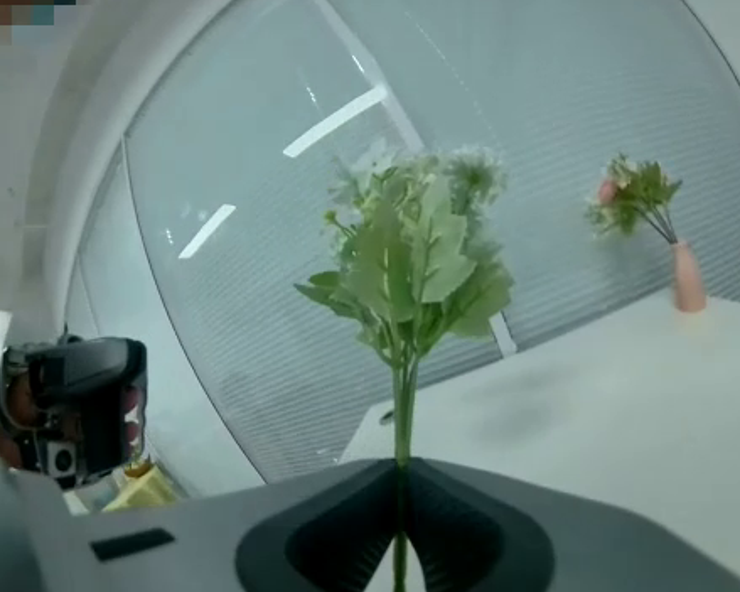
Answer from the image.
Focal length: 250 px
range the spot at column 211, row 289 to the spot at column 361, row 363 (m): 0.57
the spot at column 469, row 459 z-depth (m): 0.30
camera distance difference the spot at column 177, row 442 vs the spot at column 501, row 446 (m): 0.80
